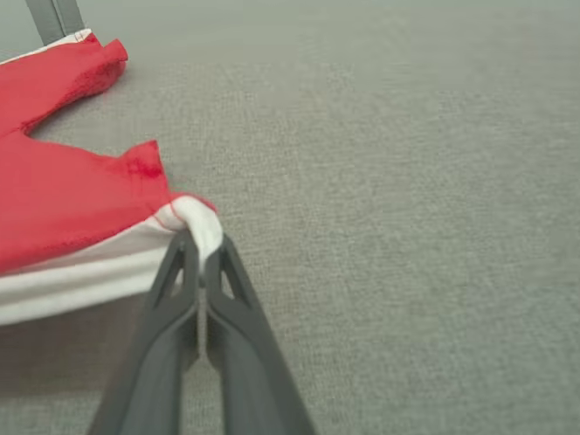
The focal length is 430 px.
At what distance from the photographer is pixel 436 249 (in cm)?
19.5

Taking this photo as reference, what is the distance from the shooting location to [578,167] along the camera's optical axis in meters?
0.23

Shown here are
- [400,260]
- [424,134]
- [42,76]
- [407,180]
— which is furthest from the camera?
[42,76]

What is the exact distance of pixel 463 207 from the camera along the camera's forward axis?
0.697 feet

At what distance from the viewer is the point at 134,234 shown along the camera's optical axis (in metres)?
0.11

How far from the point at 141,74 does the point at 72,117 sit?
0.07 meters

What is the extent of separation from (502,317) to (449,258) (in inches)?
1.13

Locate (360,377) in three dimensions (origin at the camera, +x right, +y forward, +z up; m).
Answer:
(0.023, 0.156, -0.054)

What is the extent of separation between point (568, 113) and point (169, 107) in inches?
8.96

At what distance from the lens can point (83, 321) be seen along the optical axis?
16.4 centimetres

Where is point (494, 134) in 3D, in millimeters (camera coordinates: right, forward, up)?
(104, 252, 43)

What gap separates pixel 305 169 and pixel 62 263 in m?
0.14

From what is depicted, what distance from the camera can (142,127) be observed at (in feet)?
0.85

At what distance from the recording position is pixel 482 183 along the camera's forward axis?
0.22 metres

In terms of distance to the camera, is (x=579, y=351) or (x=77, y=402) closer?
(x=77, y=402)

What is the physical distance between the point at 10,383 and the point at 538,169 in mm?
251

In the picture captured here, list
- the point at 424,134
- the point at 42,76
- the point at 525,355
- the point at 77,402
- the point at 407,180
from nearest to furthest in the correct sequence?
the point at 77,402
the point at 525,355
the point at 407,180
the point at 424,134
the point at 42,76

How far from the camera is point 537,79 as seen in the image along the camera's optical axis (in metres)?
0.30

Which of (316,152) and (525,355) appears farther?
(316,152)

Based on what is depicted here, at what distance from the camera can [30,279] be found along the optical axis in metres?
0.11

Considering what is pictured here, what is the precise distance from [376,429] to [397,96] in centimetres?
19.8

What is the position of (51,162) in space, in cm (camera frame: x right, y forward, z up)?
(-12.2, 20.4, 2.8)

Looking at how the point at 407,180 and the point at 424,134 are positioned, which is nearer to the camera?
the point at 407,180
